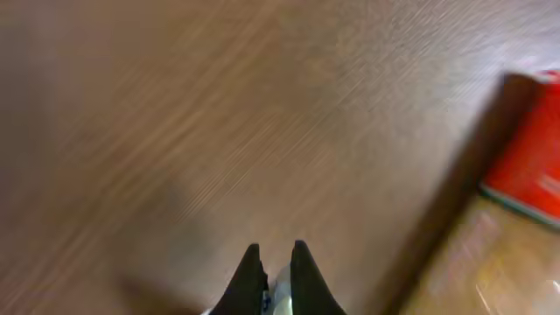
Looking at this photo, what's the depth of pixel (178, 24)? Roughly is fine. Spell it out.
Sixteen centimetres
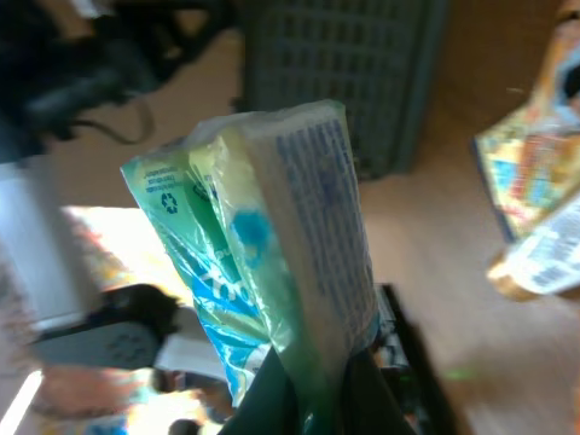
Looking at this photo, what's the depth of pixel (520, 346)? Roughly is fine. Spell it out.
Thirty-five centimetres
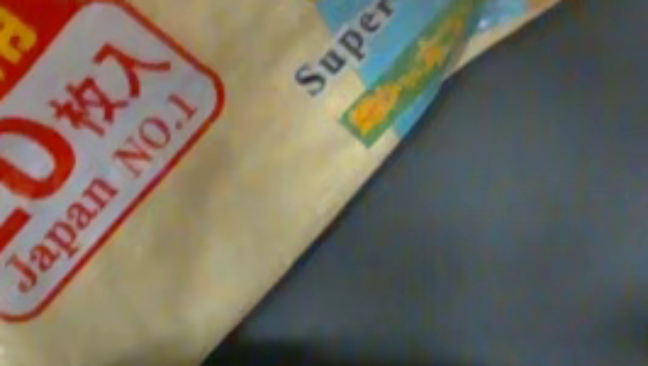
Looking at this photo, what's the depth of pixel (191, 281)? Roughly is fine. Spell it out.
Nine centimetres
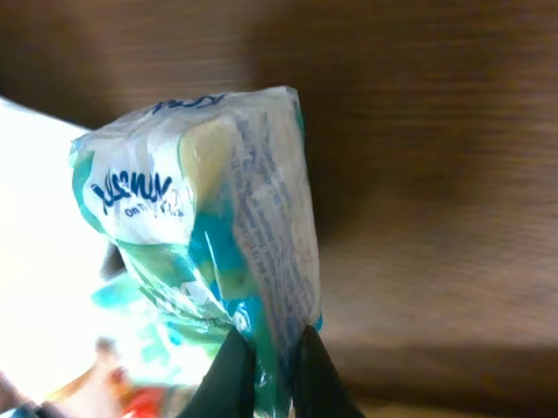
Looking at this photo, what's the depth of pixel (367, 222)? Roughly is fine. Spell it out.
Ten centimetres
